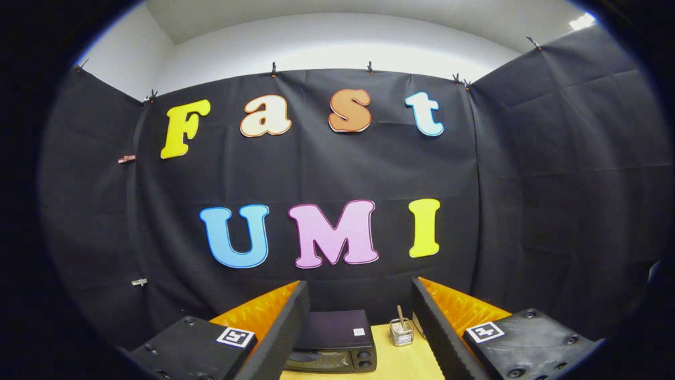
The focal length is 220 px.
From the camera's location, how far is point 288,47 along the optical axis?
860mm

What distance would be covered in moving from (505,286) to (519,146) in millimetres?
774

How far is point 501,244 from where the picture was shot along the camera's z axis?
75.2 cm

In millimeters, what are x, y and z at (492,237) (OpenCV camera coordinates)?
(704, 259, 783)

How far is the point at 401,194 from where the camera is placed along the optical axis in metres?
0.826

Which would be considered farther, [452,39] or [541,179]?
[452,39]

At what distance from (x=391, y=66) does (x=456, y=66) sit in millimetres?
444

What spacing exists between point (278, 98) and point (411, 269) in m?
0.999

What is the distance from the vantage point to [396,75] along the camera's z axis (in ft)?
2.823

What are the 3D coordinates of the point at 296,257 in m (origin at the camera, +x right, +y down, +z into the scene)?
(-0.165, 0.302, 0.798)

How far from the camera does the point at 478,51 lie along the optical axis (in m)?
0.939

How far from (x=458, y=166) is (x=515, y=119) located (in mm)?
389

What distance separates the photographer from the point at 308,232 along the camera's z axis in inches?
31.64

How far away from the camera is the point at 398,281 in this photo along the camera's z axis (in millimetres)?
808

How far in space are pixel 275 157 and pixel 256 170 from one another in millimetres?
96

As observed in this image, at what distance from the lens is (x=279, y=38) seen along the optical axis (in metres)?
0.862

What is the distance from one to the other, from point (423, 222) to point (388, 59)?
0.928 m

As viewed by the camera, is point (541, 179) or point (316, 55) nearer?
point (541, 179)

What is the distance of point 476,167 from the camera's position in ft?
2.835

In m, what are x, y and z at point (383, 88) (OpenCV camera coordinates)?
(0.195, -0.522, 0.848)
